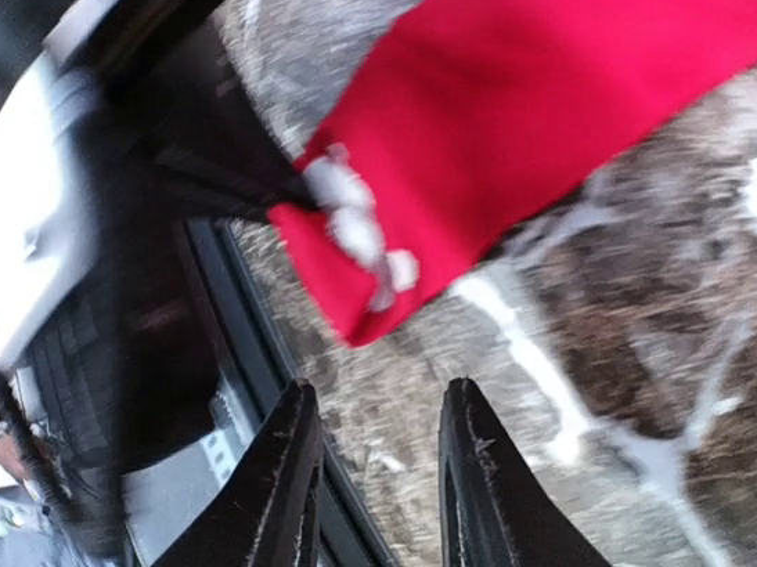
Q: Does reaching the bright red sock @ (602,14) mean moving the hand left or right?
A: Right.
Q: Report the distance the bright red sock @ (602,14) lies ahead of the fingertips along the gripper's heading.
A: Approximately 66 millimetres.
